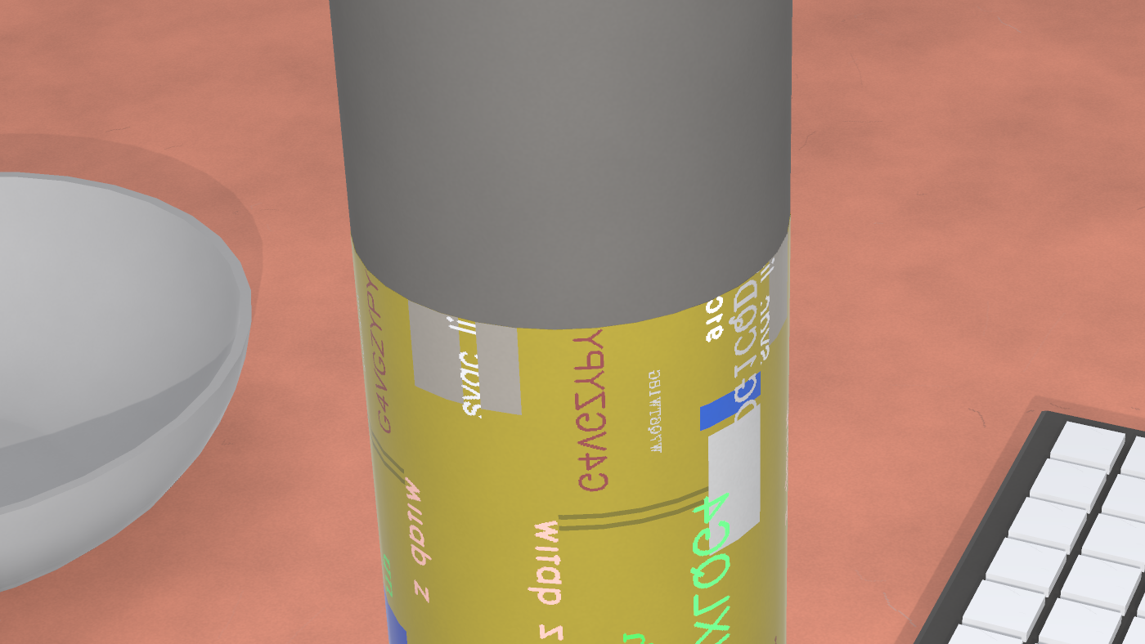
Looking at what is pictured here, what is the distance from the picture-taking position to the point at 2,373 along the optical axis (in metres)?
0.74

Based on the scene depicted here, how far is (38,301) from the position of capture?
0.75m

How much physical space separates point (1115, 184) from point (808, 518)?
0.704ft

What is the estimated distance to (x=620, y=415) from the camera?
47.9cm

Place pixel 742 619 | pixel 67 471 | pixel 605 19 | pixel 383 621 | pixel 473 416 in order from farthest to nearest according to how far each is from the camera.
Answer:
pixel 67 471 → pixel 383 621 → pixel 742 619 → pixel 473 416 → pixel 605 19

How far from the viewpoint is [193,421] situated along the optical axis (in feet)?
2.08

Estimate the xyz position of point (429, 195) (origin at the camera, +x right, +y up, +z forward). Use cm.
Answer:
(-2.6, 2.3, 46.2)

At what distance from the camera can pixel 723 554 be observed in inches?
20.03

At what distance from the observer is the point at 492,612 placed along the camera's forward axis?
1.666 ft

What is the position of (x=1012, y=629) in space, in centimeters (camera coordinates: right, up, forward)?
(10.6, -7.4, 60.7)

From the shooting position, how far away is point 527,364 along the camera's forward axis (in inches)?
18.63

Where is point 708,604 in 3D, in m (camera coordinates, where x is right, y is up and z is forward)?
(0.028, -0.057, 0.512)

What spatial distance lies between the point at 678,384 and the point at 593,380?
17mm

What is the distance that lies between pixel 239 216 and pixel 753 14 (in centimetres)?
40.4

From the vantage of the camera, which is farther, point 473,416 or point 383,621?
point 383,621

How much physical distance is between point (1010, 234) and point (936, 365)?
3.25 inches

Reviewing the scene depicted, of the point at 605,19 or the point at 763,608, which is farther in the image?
the point at 763,608

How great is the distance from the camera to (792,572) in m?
0.66

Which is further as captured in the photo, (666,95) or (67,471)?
(67,471)

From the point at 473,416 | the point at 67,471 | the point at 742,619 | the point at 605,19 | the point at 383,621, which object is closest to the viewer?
the point at 605,19

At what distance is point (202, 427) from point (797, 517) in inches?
6.32

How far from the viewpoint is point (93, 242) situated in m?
0.74

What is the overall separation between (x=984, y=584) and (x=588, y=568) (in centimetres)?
16.0
